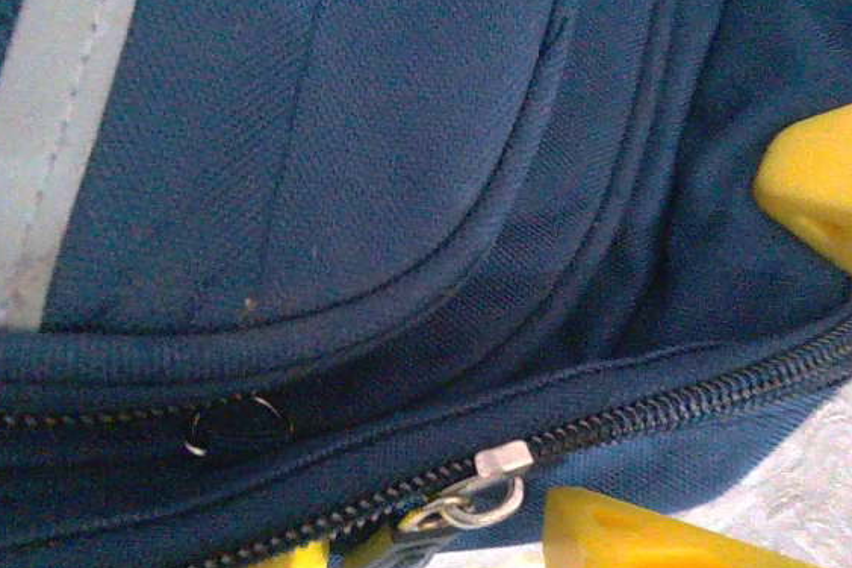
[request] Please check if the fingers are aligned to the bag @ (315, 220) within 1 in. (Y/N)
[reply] N
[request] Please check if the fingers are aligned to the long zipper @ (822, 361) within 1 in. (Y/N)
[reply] N
